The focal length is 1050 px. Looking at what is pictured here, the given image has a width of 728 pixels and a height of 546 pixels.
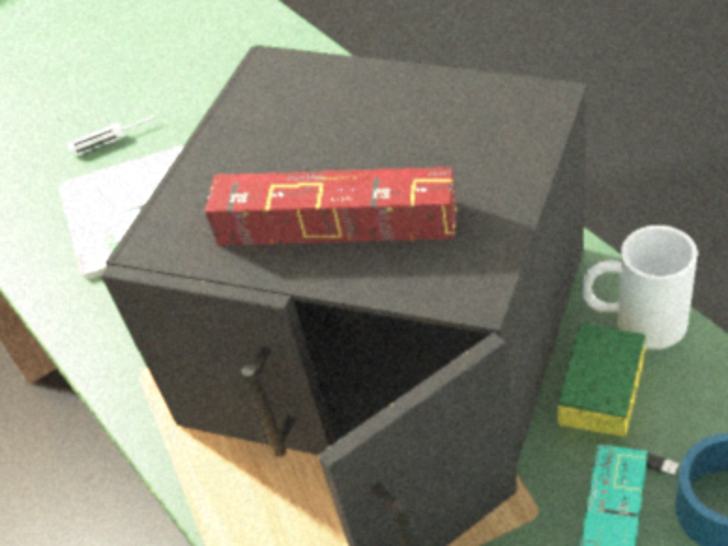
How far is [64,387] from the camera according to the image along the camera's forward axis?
2.24 meters

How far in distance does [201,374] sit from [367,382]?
0.546ft

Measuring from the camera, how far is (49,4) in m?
1.57

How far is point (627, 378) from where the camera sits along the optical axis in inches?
36.61

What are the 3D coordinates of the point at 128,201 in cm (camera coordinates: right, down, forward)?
(-26.3, -7.9, 123.8)

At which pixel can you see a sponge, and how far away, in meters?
[601,380], 0.933 meters

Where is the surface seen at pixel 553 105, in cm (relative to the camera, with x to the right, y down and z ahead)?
(16.7, -14.8, 93.6)

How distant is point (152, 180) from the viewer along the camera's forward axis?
1.26 m

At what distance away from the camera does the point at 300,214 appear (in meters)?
0.84

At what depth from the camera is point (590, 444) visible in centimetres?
93.0

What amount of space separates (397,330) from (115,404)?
283mm

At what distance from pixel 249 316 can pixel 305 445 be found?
0.18 metres

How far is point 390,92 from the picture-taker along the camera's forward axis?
0.98 m

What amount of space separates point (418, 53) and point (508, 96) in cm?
197.5

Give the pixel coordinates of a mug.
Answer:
[646, 294]

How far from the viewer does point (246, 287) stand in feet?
2.74
